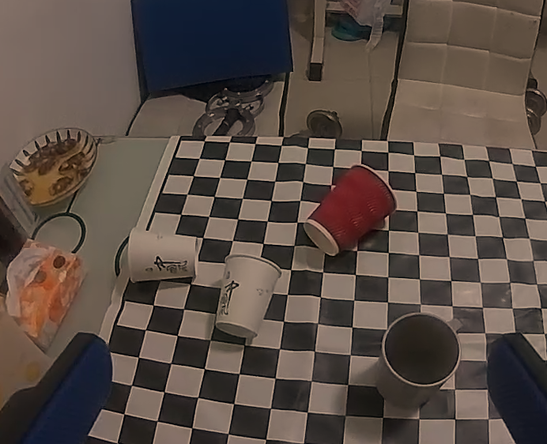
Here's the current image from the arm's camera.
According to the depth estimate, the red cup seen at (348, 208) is 63.9 cm from the camera.
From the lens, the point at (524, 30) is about 116.0 cm away.
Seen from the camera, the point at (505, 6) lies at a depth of 113.5 cm.
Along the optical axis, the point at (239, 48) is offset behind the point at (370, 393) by 78.2 cm.
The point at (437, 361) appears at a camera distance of 50.1 cm.
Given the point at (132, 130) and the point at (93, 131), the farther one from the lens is the point at (132, 130).
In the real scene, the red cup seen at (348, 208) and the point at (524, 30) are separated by 94.9 cm, point to point.
